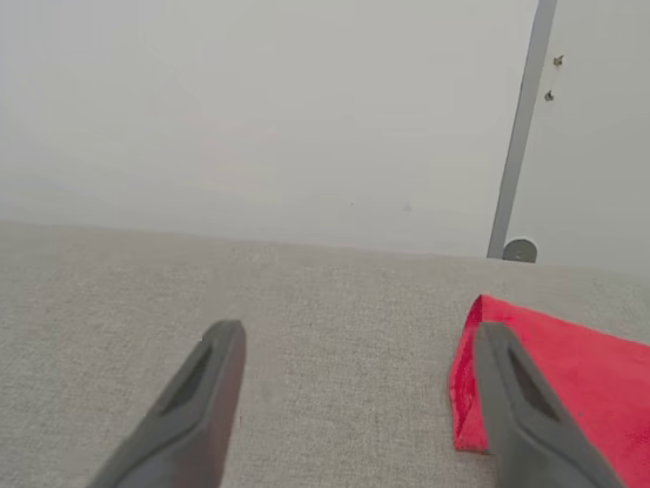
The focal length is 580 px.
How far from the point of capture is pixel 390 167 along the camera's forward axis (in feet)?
2.144

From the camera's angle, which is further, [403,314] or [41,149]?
[41,149]

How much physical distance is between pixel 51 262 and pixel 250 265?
0.466ft

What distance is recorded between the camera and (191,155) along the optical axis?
0.663 meters

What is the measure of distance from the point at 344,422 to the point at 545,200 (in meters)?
0.563

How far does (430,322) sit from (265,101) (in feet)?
1.146

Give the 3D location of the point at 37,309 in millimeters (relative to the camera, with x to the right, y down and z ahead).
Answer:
(-180, 41, 369)

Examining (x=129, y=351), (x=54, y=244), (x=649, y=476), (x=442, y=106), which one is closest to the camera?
(x=649, y=476)

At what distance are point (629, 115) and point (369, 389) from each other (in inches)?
22.80

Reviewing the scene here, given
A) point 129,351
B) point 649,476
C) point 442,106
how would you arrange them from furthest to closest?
point 442,106, point 129,351, point 649,476

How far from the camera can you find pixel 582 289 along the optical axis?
17.54 inches

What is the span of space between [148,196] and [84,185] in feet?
0.250

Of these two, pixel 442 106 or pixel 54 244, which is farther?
pixel 442 106

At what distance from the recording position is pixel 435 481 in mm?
273

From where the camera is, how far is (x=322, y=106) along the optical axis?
62.7cm

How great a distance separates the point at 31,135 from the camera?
66.5cm

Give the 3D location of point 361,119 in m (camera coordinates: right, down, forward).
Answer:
(0.040, -0.137, 0.631)

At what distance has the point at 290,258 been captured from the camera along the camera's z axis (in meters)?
0.445

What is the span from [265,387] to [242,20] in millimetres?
414

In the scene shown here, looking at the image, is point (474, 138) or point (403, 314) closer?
point (403, 314)

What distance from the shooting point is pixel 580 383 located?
28.9 cm

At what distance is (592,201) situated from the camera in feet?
2.496

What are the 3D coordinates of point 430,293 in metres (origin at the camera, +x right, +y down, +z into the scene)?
(0.076, 0.035, 0.415)
